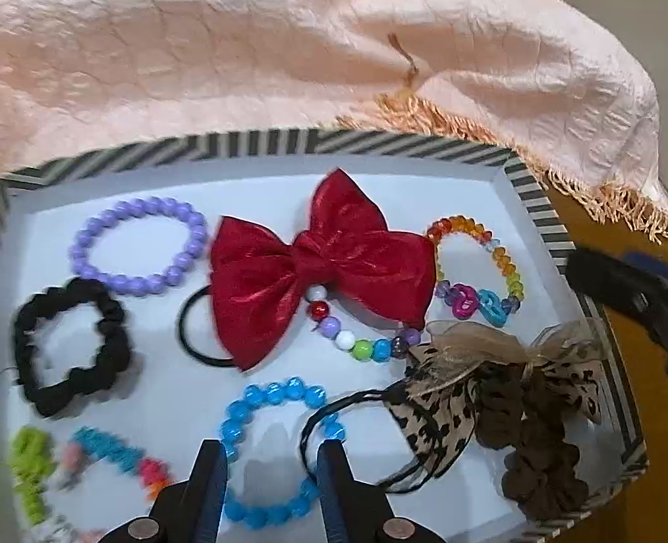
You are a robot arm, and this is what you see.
| point-to-point distance point <307, 244>–the crumpled peach fringed cloth seen at <261, 31> | 16 centimetres |
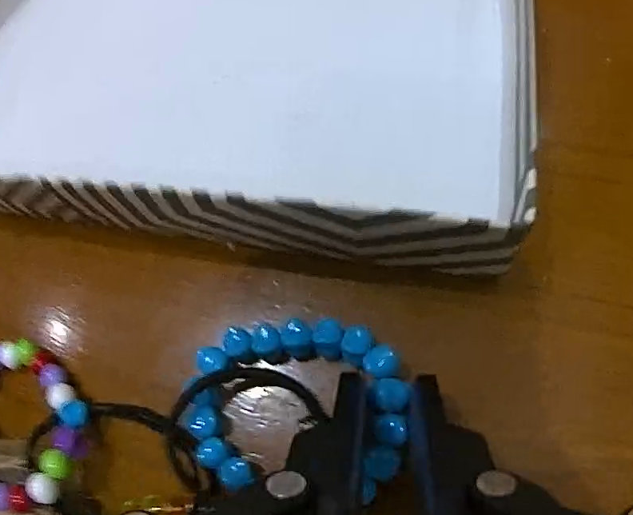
| point-to-point distance the white floor seen at <221, 103>–point <620, 303> | 16 centimetres |
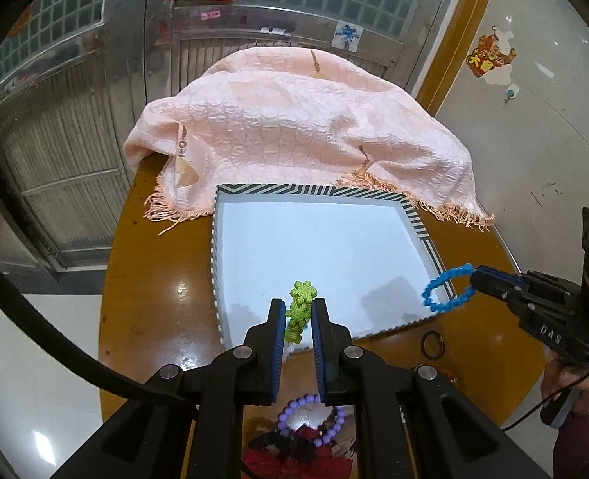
| point-to-point distance the pink fringed cloth seen at <299, 126>–the striped-rim box seen at <412, 212> | 24 centimetres |
